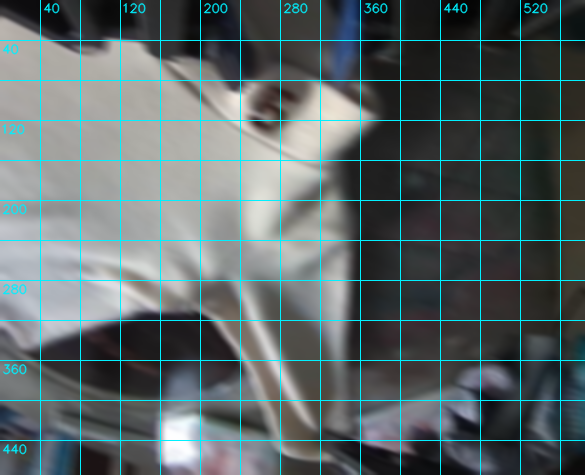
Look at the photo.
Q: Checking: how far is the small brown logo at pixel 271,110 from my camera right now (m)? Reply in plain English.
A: The small brown logo at pixel 271,110 sits 0.164 m from the camera.
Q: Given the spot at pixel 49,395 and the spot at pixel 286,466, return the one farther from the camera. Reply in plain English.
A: Of the pair the spot at pixel 49,395 and the spot at pixel 286,466, the one farther out is the spot at pixel 286,466.
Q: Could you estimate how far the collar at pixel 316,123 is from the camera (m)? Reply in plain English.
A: The distance from the camera to the collar at pixel 316,123 comes out to 0.163 m.
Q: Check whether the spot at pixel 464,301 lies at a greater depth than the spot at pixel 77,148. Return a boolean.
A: True
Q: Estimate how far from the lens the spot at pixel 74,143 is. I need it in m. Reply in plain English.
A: The photo places the spot at pixel 74,143 at a depth of 0.197 m.
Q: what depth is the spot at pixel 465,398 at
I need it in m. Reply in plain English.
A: The depth of the spot at pixel 465,398 is 0.284 m.
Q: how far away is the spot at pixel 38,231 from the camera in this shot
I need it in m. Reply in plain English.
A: The z-distance from the camera to the spot at pixel 38,231 is 0.248 m.
